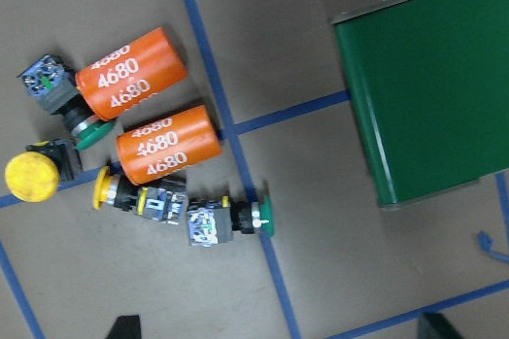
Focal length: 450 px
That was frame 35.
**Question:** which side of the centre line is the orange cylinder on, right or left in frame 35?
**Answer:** Left

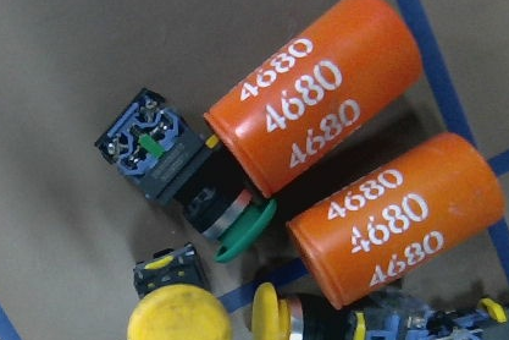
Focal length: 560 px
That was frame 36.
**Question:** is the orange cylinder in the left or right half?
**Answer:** Right

